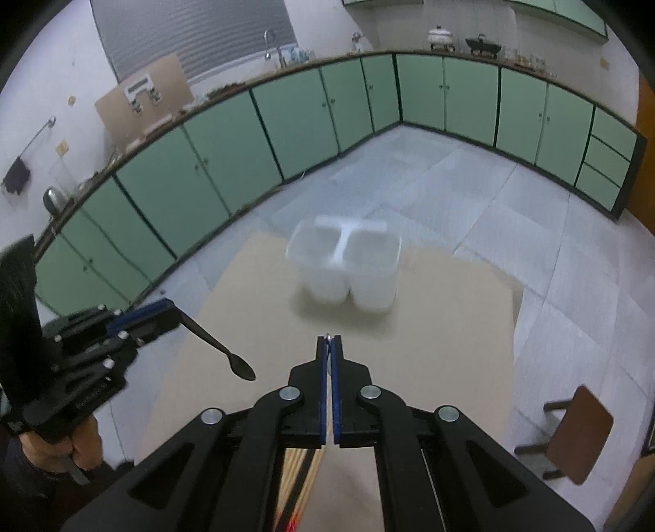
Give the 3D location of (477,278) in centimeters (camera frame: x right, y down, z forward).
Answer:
(26.7, 0.0, 39.5)

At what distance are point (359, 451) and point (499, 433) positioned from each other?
203 mm

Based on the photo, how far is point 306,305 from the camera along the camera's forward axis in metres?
0.439

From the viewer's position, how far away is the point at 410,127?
1987mm

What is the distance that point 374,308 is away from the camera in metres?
0.398

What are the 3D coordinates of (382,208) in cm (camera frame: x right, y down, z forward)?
(30.2, -39.0, 133.3)

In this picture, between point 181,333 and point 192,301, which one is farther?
point 192,301

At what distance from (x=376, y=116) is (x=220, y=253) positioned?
1659 millimetres

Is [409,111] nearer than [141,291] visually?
No

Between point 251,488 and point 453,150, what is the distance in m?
2.140

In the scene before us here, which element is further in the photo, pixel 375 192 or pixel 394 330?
pixel 375 192

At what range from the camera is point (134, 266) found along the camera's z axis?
117.3cm

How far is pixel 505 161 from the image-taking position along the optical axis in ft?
4.708

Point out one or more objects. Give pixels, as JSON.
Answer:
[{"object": "brown stool", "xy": [573, 434]}, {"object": "thin metal spoon", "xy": [328, 337]}]

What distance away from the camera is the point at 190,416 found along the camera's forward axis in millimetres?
347

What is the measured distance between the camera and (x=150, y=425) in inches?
13.43

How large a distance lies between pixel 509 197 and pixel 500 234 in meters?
0.395

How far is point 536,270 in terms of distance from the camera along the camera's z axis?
89.0 cm
